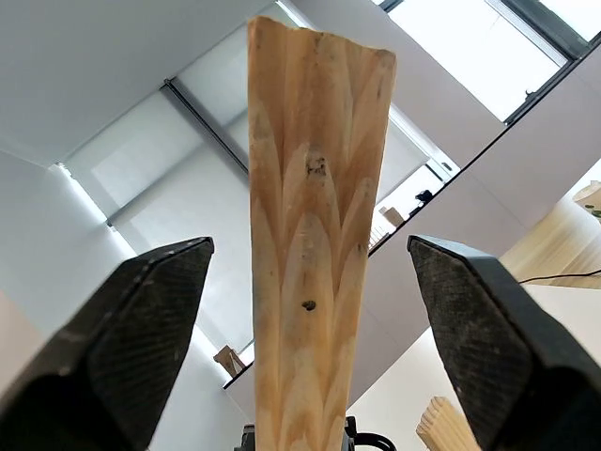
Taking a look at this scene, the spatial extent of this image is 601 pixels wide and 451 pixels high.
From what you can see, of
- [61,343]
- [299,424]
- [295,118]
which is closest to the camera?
[61,343]

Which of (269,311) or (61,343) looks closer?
(61,343)

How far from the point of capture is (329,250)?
81mm

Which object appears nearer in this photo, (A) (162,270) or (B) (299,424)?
(A) (162,270)

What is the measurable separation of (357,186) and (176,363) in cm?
6.8

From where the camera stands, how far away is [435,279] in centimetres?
8.5

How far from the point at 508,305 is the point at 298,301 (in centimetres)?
5.2

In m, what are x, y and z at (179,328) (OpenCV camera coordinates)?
(-0.035, 0.027, 0.079)

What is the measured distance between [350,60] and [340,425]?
0.114 meters

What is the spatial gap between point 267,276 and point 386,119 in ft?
0.180

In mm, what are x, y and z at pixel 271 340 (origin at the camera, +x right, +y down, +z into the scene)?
(-11, 34, 90)

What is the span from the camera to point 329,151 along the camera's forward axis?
2.97 inches

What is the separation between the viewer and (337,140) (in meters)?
0.075

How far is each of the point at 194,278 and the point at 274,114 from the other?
0.054m

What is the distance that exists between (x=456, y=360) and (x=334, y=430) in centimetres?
5.4

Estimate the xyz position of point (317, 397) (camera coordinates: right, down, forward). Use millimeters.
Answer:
(3, 53, 92)

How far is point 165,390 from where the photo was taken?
0.072 m

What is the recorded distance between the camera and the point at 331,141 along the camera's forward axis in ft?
0.246

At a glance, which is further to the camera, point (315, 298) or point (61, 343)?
point (315, 298)

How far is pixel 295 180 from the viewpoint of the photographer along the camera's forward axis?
0.077 m

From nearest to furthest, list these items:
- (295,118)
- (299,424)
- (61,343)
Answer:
(61,343), (295,118), (299,424)

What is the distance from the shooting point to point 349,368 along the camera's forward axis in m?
0.090

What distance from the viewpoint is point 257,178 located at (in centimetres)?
7.7
